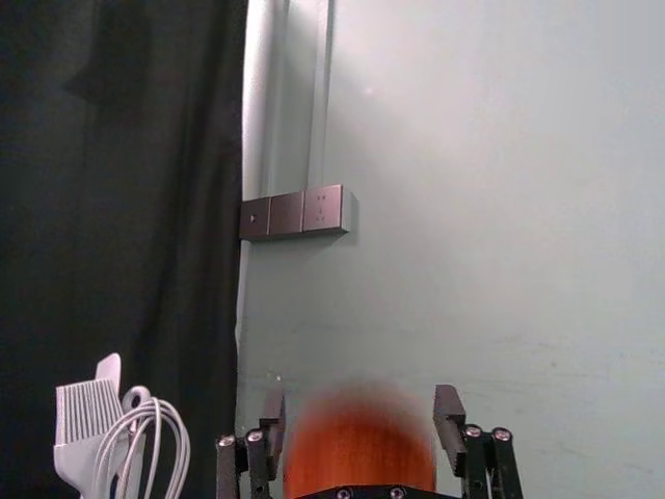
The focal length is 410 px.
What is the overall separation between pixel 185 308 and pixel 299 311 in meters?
0.232

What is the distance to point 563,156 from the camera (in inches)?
24.36

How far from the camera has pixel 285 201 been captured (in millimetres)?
829

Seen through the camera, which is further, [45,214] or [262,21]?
[262,21]

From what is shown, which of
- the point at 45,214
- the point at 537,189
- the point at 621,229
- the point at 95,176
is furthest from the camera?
the point at 95,176

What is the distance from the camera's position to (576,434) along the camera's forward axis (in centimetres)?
55.1

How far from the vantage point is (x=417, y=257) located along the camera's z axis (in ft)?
2.341

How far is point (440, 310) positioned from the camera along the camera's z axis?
2.221 feet

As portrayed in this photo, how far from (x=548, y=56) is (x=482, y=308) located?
1.376ft

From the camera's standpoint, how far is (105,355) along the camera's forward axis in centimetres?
73.3

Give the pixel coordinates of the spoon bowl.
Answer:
(360, 453)

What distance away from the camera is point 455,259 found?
678 millimetres

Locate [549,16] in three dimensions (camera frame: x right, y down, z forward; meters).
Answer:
(0.356, -0.385, 0.664)

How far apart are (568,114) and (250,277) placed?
0.669 m

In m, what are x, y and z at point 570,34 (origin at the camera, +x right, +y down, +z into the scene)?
(0.379, -0.342, 0.642)

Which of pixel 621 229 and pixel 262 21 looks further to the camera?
pixel 262 21

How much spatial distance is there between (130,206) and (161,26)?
0.396 m

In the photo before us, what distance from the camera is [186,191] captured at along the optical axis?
858 millimetres
